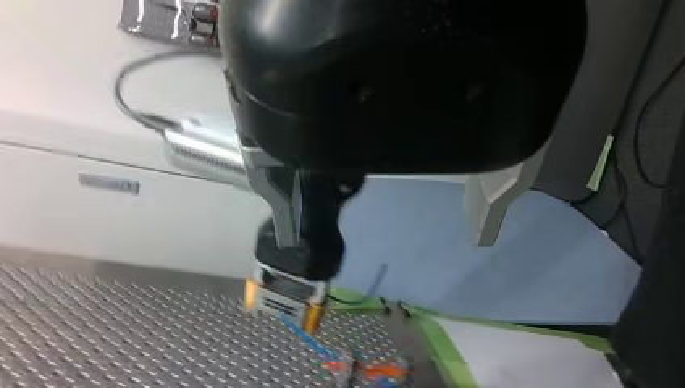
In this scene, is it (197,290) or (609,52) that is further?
(609,52)

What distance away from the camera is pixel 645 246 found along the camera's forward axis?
0.964m

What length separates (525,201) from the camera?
1.137 meters

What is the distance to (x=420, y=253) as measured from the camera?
0.885m

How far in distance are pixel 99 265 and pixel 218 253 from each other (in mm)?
534

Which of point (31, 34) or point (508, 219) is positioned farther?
point (31, 34)

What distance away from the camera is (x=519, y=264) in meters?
0.901

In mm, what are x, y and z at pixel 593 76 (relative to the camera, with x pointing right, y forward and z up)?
(557, 1118, 301)

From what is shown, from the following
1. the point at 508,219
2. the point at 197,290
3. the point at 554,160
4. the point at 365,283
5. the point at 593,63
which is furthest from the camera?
the point at 554,160

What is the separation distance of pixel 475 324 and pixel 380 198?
396mm

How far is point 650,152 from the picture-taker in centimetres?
99.1

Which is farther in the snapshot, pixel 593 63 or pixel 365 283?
pixel 593 63

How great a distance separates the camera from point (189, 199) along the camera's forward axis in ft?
3.599

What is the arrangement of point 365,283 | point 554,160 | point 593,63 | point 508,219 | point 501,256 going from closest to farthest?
point 365,283, point 501,256, point 508,219, point 593,63, point 554,160

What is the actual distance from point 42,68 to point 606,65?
1.306 m

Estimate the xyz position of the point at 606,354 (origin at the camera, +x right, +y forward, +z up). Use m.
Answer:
(0.385, 0.735, -0.217)

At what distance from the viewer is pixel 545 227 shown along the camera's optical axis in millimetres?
1037

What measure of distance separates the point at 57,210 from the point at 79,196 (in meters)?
0.057

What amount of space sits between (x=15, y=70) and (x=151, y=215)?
19.68 inches

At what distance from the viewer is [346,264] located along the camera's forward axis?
81.5 cm

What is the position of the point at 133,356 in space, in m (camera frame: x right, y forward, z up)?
(-0.196, 0.450, -0.134)

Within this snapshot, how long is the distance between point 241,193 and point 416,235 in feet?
1.397

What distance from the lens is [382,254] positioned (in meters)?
0.861
